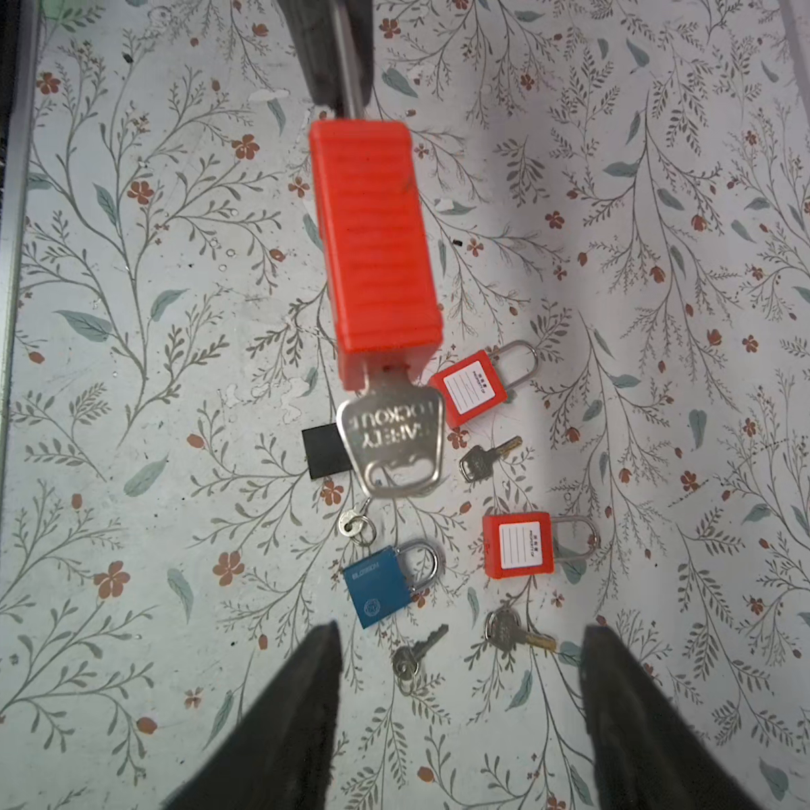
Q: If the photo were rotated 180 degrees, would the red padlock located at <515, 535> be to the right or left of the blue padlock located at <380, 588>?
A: left
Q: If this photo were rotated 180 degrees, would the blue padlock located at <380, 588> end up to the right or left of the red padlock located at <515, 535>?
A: right
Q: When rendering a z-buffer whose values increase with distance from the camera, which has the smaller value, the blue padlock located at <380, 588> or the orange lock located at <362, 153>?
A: the orange lock
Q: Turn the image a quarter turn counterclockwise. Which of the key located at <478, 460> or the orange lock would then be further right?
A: the key
